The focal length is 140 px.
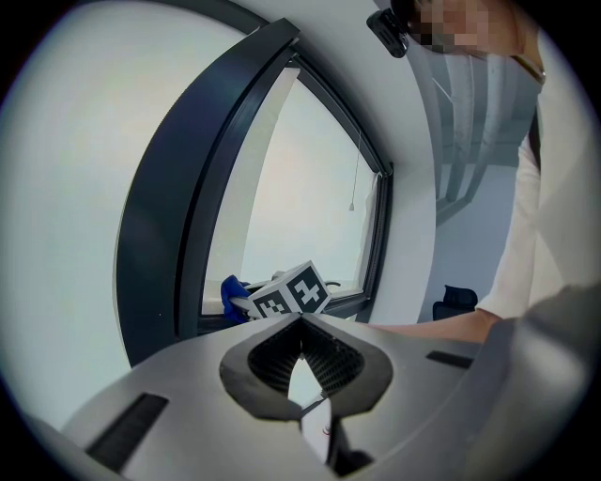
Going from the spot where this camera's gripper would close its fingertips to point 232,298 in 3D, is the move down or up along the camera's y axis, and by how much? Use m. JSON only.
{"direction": "down", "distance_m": 0.059}

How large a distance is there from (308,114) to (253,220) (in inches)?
16.60

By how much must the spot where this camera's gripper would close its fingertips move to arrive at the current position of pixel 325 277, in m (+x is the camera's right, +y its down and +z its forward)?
(0.092, 0.088, 0.435)

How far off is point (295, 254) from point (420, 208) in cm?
75.2

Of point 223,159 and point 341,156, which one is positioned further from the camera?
point 341,156

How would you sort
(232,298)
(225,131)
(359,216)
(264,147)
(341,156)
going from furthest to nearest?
(359,216) → (341,156) → (264,147) → (232,298) → (225,131)

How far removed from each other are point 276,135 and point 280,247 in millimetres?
307

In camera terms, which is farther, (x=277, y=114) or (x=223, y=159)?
(x=277, y=114)

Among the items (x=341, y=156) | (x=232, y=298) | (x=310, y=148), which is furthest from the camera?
(x=341, y=156)

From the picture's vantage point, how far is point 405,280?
64.0 centimetres

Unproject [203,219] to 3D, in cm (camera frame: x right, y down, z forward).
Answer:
(-13.8, -3.2, 17.9)

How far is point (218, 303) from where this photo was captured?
26.8cm

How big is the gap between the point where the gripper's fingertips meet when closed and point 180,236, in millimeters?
172

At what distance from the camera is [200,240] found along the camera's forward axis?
0.18 meters

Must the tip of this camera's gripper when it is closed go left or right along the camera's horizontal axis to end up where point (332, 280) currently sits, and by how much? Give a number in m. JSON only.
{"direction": "right", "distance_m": 0.133}

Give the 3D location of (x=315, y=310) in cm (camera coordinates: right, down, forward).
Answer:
(2.0, 8.6, 16.7)

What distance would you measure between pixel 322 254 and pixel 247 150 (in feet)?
1.31

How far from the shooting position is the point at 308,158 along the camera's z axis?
41.6 cm

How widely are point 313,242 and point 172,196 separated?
39.6 cm

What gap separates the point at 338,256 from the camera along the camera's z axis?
59.4 centimetres

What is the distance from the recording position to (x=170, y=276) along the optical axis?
0.460ft

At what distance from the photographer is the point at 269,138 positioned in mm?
315

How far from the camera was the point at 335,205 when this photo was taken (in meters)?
0.54

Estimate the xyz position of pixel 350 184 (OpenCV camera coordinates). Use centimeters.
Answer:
(23.5, -26.5, 61.0)

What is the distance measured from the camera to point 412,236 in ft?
2.14

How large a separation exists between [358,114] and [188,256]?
0.73m

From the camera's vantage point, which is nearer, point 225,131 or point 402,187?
point 225,131
